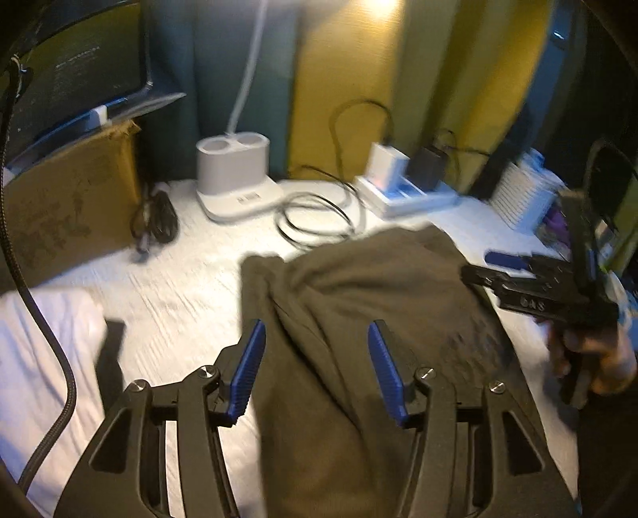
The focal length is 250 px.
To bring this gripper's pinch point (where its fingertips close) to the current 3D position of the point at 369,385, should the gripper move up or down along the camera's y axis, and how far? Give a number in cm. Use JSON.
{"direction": "down", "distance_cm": 5.0}

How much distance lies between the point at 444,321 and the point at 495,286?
5.8cm

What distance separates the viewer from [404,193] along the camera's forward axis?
331 mm

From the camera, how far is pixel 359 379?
0.155 metres

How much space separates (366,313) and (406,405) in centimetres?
12.4

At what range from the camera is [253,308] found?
0.186 meters

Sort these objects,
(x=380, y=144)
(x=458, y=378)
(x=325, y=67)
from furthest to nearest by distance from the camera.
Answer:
(x=380, y=144), (x=325, y=67), (x=458, y=378)

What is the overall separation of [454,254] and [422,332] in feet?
0.385

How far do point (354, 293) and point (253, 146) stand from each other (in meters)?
0.209

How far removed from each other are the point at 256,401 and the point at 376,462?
91mm

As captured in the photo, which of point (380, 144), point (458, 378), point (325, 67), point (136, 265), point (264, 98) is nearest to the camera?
point (458, 378)

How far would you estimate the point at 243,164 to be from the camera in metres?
0.270

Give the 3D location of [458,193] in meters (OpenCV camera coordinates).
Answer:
(0.282, -0.143, 0.422)

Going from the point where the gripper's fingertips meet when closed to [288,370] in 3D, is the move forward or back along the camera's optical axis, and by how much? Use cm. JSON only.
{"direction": "forward", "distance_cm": 2.2}

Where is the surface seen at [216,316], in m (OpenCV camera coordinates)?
(-0.085, 0.044, 0.187)

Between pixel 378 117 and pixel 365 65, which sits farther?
pixel 378 117

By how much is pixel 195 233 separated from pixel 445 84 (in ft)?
1.355

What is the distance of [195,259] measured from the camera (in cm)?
22.1

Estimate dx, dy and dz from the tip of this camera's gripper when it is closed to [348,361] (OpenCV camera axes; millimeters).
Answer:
(21, 34, 32)

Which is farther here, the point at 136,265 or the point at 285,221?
the point at 285,221

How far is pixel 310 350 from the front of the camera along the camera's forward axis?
16.4 cm

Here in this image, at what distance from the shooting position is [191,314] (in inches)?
7.20

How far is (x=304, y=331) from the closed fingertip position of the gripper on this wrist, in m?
0.046

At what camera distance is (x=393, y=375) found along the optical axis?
0.250ft

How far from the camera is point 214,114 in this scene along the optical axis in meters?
0.241

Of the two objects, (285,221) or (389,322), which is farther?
(285,221)

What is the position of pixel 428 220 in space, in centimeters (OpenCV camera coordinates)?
(16.7, -6.7, 34.2)
